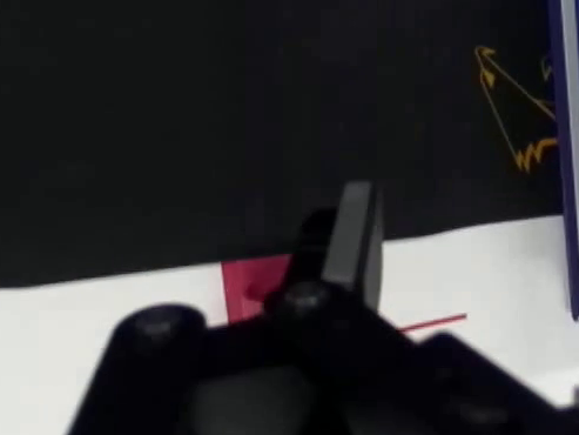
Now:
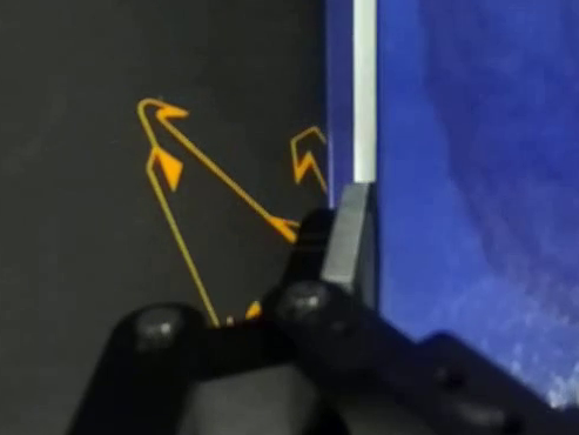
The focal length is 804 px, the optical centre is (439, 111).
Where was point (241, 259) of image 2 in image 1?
[523, 121]
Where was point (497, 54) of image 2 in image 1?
out of view
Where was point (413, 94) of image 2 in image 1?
out of view
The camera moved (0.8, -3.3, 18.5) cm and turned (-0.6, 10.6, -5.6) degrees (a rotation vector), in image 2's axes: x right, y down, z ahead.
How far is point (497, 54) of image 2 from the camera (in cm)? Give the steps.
Same point in image 1: out of view, so can't triangulate
Estimated depth ≈ 13.6 cm
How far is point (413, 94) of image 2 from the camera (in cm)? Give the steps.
Same point in image 1: out of view, so can't triangulate
Estimated depth ≈ 13.3 cm
